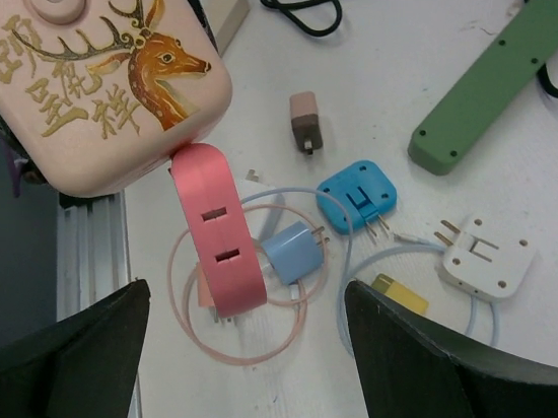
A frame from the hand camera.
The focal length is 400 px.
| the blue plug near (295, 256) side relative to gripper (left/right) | right |
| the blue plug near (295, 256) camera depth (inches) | 13 |
